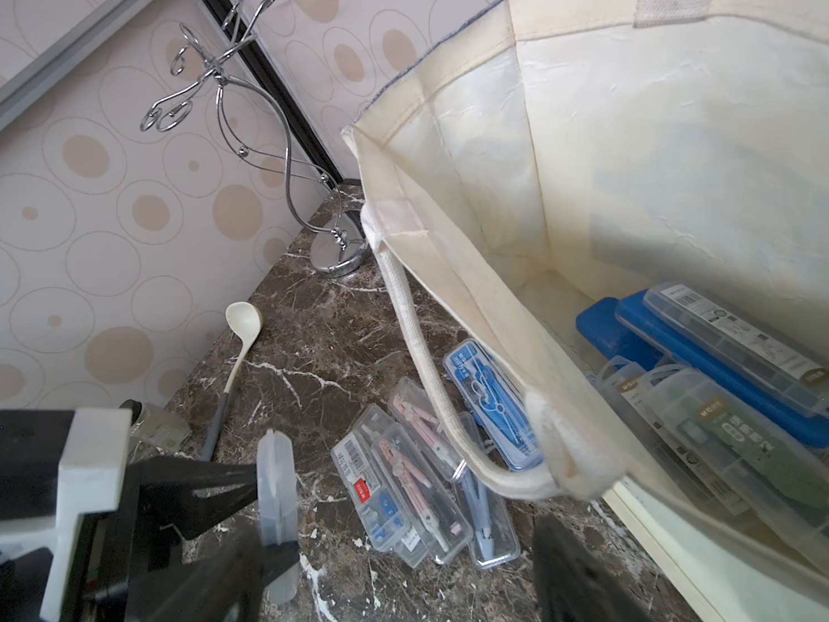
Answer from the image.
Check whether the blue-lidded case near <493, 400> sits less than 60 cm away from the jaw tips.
yep

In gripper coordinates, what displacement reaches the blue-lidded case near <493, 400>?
10.5 cm right, 16.9 cm down, 27.7 cm forward

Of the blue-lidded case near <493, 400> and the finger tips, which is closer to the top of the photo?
the blue-lidded case near <493, 400>

